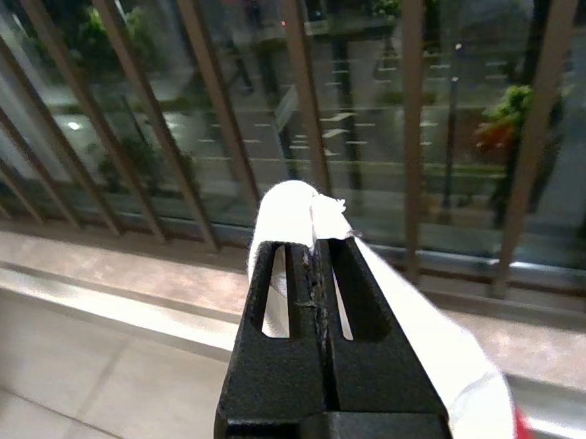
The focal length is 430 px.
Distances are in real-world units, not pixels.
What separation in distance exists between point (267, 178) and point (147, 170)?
249 millimetres

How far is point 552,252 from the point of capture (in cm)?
62.8

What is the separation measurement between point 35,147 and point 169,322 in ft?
1.646

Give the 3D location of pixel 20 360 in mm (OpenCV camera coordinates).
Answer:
(-791, 410, 1199)

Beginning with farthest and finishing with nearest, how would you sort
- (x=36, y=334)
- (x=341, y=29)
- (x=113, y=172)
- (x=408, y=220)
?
(x=36, y=334) > (x=113, y=172) > (x=408, y=220) > (x=341, y=29)

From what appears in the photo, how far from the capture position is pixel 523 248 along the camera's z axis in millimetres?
635

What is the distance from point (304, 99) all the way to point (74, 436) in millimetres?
981

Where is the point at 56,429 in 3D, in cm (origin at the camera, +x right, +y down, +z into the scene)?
(-58.9, 52.3, 103.1)

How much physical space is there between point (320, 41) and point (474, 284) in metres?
0.444

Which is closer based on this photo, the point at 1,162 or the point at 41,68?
the point at 41,68

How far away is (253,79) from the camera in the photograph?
558 mm

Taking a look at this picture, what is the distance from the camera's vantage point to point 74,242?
3.456 feet

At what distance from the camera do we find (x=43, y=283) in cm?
114.0

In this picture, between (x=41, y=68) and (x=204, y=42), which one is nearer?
(x=204, y=42)

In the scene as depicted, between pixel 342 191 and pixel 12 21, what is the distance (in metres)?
0.560

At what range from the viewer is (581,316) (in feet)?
2.062

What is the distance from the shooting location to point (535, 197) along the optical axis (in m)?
0.565

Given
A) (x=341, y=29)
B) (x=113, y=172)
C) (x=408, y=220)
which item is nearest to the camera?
(x=341, y=29)

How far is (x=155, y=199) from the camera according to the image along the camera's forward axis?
849 mm

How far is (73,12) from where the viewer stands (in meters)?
0.572

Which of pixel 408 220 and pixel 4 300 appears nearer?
pixel 408 220

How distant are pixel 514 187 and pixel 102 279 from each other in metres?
0.844

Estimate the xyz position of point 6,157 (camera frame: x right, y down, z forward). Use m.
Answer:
(-0.664, -0.144, 0.958)
